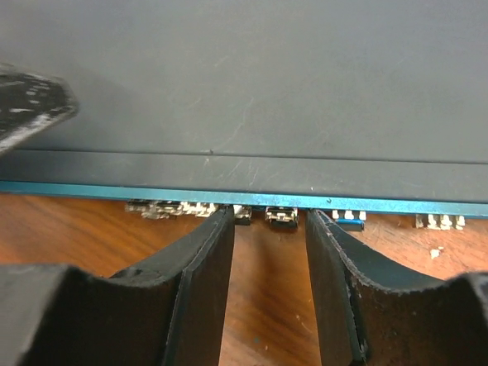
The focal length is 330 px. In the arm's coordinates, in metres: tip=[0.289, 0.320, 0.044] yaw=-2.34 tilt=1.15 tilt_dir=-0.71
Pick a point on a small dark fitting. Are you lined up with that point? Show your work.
Small dark fitting: at (281, 216)
Where the gripper would land if lowered straight down: (268, 211)
Error right in the picture ≈ 0.007 m
Error up in the picture ≈ -0.003 m
Picture right, in the arm's axes = (cos(yaw), sin(yaw)) = (cos(-2.34), sin(-2.34)) = (-0.696, -0.718)
Picture up, in the arm's axes = (-sin(yaw), cos(yaw)) = (0.718, -0.696)
Move = error right · picture right + error up · picture up = 0.007 · (-0.696, -0.718) + (-0.003) · (0.718, -0.696) = (-0.007, -0.003) m
New position = tip + move = (0.289, 0.320) + (-0.007, -0.003) = (0.282, 0.317) m
Distance to move = √((-0.007)² + (-0.003)²) = 0.008 m
Lined up (within 0.02 m)? 0.008 < 0.02, so yes
